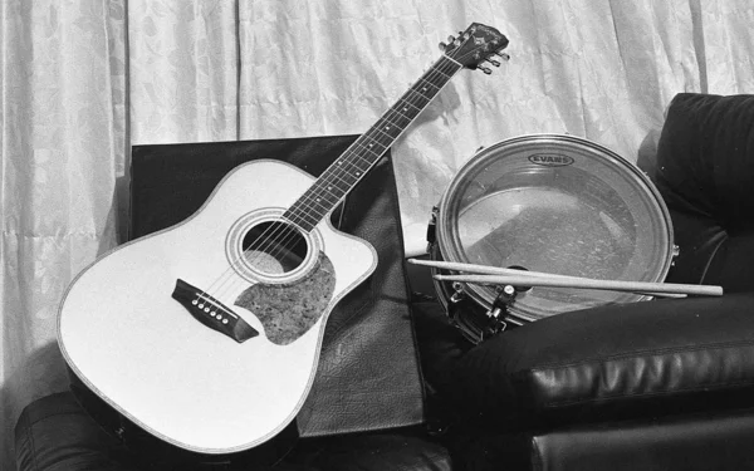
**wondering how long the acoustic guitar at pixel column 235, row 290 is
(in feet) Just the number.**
2.7

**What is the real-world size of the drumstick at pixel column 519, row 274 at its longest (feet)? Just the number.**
1.4

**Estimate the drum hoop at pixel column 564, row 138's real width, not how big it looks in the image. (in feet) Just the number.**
1.2

